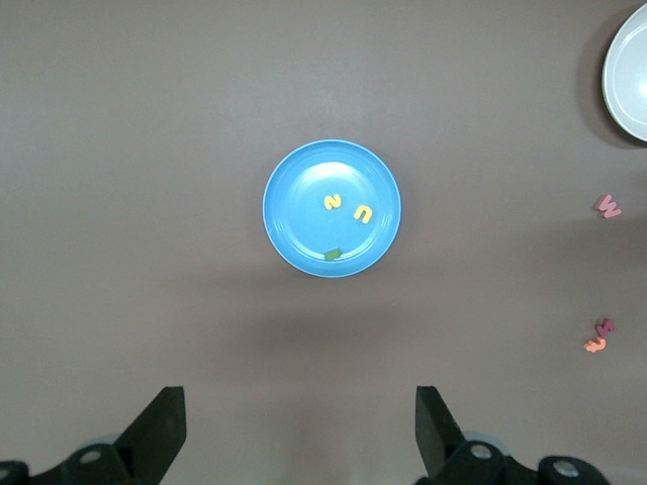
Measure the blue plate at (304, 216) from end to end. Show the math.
Physical size ≈ 19.9 cm
Opposite edges: (262, 208), (401, 208)
Apparent size = 401 − 262 = 139 px
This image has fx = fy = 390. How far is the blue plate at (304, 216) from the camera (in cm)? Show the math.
Depth = focal length × physical size ÷ apparent size = 390 × 19.9 ÷ 139 = 55.8 cm
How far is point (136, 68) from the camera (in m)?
0.545
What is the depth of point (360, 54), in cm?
54.5
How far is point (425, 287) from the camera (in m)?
0.608
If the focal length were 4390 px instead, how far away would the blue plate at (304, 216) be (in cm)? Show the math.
Depth = focal length × physical size ÷ apparent size = 4390 × 19.9 ÷ 139 = 628.5 cm
